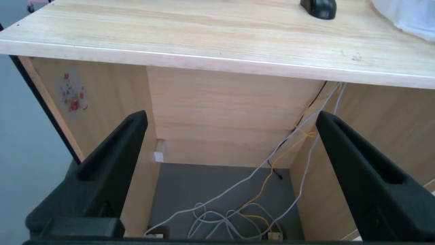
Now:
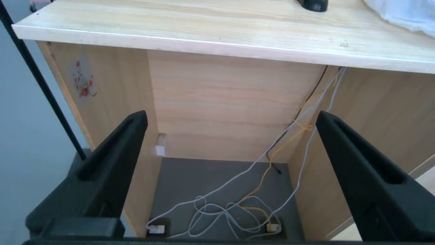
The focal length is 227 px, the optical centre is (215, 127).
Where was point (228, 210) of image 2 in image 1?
[228, 218]
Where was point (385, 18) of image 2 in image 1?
[399, 27]
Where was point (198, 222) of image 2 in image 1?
[198, 230]
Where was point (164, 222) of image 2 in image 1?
[163, 230]
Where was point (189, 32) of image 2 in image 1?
[186, 45]
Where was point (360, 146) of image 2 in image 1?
on the gripper
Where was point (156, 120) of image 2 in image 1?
[154, 126]
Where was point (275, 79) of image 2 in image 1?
[277, 84]
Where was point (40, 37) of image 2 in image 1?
[21, 52]
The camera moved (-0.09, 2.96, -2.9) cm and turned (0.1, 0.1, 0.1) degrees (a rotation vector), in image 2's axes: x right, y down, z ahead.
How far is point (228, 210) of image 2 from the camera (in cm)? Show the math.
Match in image 1: (228, 218)
Lens distortion: small
Without the rotation = (228, 218) rotated by (-0.1, -0.1, -0.1) degrees = (228, 218)
Shift in y = 218 - 210 = 8 px, too small to triangulate
Estimated depth ≈ 112.0 cm
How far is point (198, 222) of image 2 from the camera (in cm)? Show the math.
Match in image 1: (198, 230)
Lens distortion: small
Without the rotation = (198, 230) rotated by (-0.1, -0.1, -0.1) degrees = (198, 231)
Shift in y = 231 - 222 = 9 px, too small to triangulate
Estimated depth ≈ 107.7 cm
